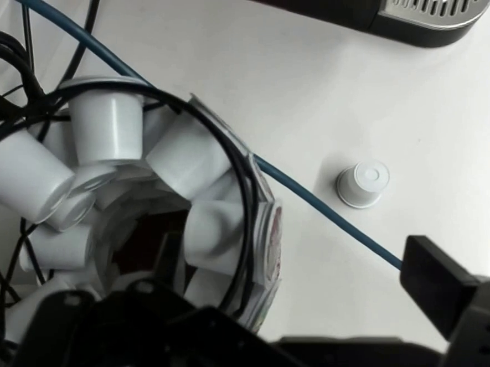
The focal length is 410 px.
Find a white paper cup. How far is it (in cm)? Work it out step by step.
Location: (106, 111)
Opposite edges: (105, 90), (107, 162)
Size in the image = sqrt((107 - 105)^2 + (162 - 90)^2) = 72 px
True size: about 3.8 cm
Distance = focal length * true size / size in the image = 410 * 3.8 / 72 = 21.6 cm
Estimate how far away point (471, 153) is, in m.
0.47
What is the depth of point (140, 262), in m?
0.42
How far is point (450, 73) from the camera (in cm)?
49.1
